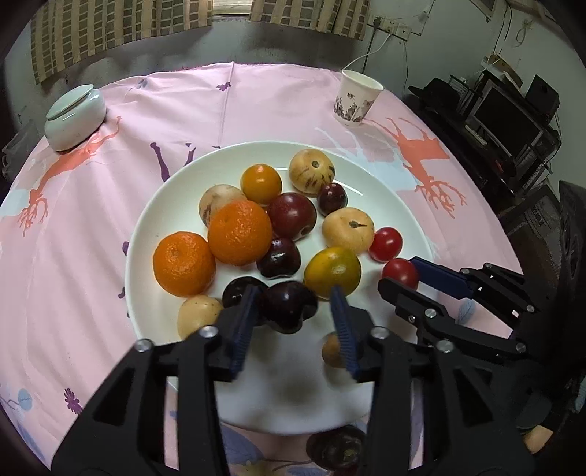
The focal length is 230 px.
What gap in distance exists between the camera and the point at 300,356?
14.7cm

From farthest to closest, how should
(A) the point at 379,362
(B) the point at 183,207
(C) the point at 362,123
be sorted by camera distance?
(C) the point at 362,123 > (B) the point at 183,207 > (A) the point at 379,362

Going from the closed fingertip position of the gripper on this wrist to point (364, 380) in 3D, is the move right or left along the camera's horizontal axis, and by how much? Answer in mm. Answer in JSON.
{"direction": "right", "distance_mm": 25}

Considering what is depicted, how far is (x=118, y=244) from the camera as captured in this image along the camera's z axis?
0.540 feet

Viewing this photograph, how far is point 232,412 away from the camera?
0.326 feet

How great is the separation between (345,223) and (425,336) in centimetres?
11.1

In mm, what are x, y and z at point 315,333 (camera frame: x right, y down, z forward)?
(17, 77, 158)

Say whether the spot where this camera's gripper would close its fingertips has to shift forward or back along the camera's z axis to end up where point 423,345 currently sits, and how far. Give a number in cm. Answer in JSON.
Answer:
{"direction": "back", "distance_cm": 6.0}

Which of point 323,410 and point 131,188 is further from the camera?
point 131,188

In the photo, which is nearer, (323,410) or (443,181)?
(323,410)

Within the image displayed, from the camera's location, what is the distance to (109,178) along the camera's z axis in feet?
0.67

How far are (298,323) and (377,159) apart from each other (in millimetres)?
260

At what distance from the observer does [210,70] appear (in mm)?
387

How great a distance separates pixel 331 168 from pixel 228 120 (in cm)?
18.9

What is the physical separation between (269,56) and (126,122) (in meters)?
0.81

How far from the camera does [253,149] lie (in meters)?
0.22

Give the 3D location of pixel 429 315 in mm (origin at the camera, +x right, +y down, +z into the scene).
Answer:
(72, 44, 97)

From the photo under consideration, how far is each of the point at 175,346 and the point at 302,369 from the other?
102 millimetres

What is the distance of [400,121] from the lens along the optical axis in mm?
375

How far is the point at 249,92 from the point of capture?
350mm

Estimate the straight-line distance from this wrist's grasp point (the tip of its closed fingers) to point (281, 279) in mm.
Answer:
47

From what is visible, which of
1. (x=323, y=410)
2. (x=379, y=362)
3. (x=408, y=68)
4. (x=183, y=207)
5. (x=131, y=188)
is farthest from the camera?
(x=408, y=68)

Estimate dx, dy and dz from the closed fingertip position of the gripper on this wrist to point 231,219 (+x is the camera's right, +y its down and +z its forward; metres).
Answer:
(-0.039, -0.043, 0.009)

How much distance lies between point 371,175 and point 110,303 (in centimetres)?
28.5

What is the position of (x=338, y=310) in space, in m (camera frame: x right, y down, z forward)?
(0.021, 0.037, 0.101)

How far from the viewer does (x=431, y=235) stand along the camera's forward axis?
0.23 meters

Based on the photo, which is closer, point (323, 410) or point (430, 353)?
point (430, 353)
